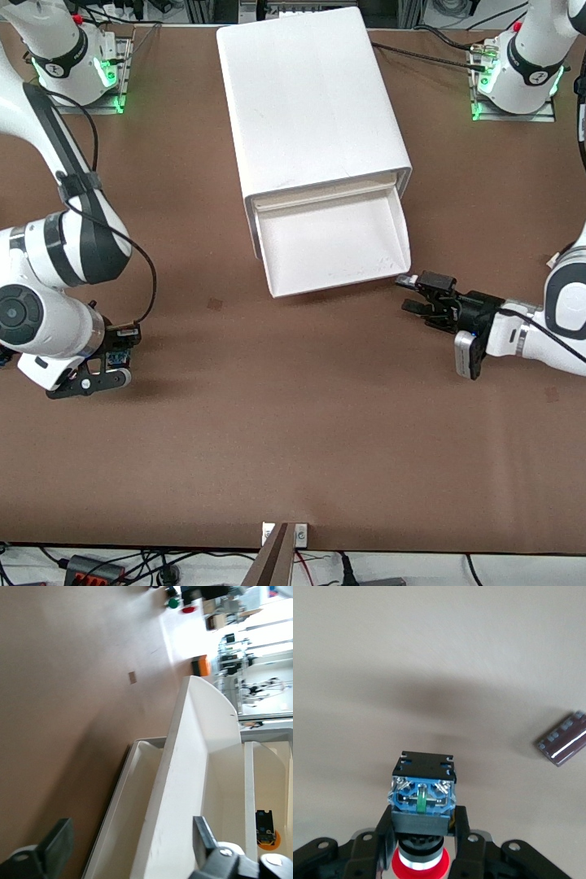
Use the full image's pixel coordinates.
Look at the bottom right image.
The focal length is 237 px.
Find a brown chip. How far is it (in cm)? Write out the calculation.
Position in the image: (568, 737)
Opposite edges: (558, 723), (579, 750)
Apparent span = √((579 - 558)² + (750 - 723)²) = 34 px
True span ≈ 3.1 cm
Distance from the camera = focal length · true span / apparent span = 237 · 3.1 / 34 = 21.6 cm
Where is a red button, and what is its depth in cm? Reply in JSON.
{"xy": [422, 796], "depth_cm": 13.2}
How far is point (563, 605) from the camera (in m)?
0.211
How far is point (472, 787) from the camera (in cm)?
25.8
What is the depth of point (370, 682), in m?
0.234
